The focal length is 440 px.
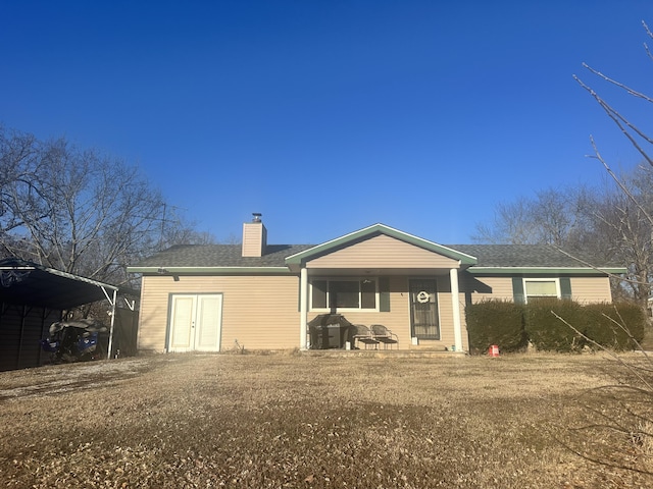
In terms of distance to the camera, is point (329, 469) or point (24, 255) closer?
point (329, 469)

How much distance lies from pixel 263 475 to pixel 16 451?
84.6 inches

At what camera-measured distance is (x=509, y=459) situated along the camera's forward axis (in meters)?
3.45

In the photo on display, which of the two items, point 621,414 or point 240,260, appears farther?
point 240,260

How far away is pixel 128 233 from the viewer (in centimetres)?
2212

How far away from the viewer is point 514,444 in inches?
149

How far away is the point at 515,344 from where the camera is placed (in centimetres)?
1209

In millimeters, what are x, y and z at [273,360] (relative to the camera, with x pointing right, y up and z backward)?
(-1280, -2822, -10766)

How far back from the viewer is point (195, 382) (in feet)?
23.2

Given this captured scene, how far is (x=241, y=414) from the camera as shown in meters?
4.76

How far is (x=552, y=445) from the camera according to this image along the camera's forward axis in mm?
3746

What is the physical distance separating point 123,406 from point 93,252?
62.5ft

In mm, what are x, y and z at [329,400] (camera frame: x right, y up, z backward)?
(31, -1915, -5402)

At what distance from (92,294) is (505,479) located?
15.9m

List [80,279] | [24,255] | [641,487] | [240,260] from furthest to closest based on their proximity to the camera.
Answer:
[24,255], [240,260], [80,279], [641,487]

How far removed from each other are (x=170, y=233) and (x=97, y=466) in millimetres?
25186

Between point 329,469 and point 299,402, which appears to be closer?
point 329,469

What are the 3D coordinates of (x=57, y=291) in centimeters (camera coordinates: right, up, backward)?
(-874, -154, -1437)

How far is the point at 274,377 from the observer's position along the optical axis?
7.62m

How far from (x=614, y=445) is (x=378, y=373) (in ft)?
15.2

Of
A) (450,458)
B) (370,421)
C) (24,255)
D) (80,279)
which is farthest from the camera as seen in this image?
(24,255)

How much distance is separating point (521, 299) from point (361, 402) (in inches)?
411

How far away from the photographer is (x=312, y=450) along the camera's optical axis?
3.65 metres
